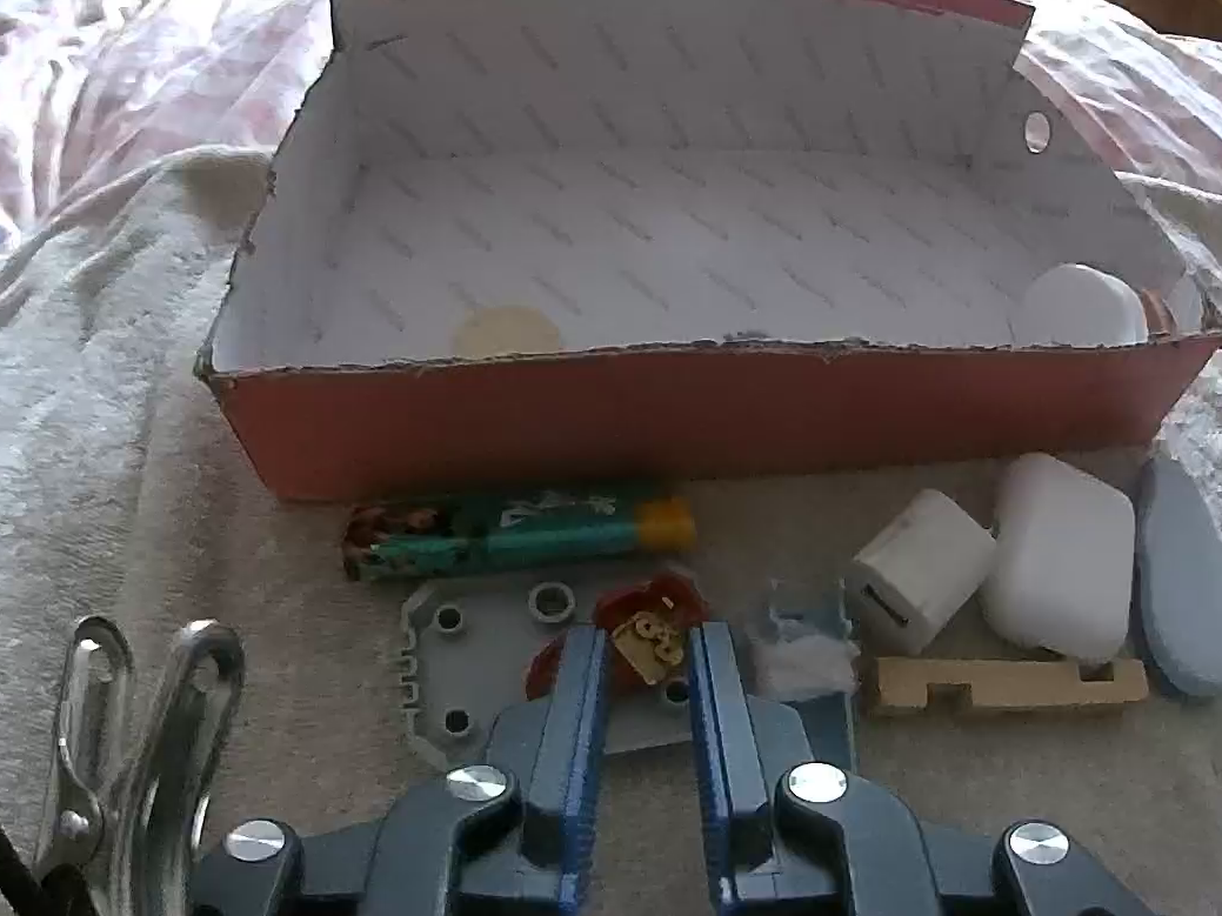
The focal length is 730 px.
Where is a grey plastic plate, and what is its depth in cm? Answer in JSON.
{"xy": [466, 657], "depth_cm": 14.7}
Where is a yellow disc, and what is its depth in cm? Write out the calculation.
Location: (507, 331)
Endpoints: (455, 335), (558, 328)
Span in the image = sqrt((558 - 455)^2 + (335 - 328)^2) = 103 px
Actual span: about 2.8 cm
Depth = focal length * actual span / span in the image = 730 * 2.8 / 103 = 19.8 cm
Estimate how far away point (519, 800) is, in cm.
7.9
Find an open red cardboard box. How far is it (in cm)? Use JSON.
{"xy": [713, 422], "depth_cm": 15.8}
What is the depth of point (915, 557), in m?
0.14
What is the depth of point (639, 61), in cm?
24.4
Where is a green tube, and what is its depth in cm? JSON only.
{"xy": [525, 534], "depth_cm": 15.4}
